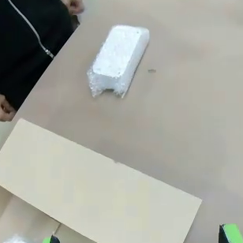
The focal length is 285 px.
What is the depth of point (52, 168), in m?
0.442
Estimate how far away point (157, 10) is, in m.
0.655
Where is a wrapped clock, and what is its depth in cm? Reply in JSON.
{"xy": [118, 60], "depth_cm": 55.8}
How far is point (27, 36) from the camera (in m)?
0.626
